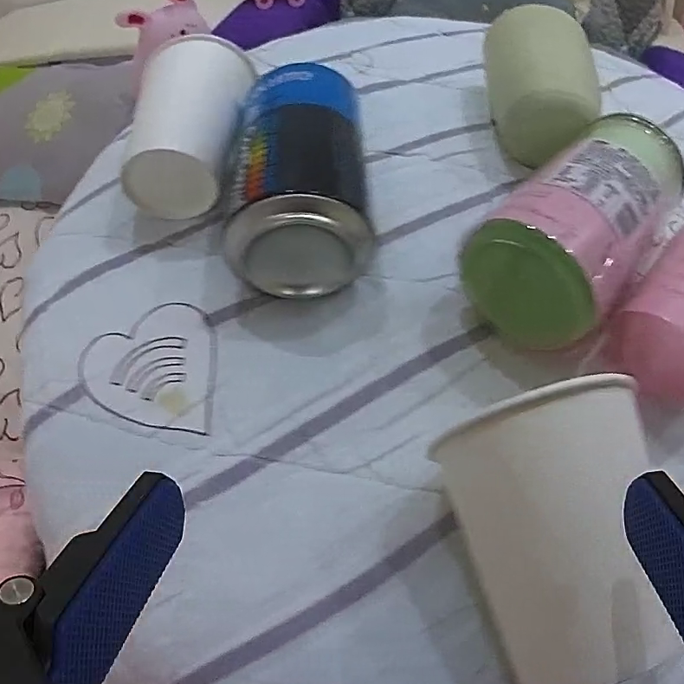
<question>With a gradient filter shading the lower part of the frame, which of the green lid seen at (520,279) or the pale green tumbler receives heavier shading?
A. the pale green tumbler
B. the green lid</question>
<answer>B</answer>
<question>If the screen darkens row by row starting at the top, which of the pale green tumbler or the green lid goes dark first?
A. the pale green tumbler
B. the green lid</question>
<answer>A</answer>
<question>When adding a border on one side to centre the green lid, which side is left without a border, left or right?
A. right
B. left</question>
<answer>B</answer>
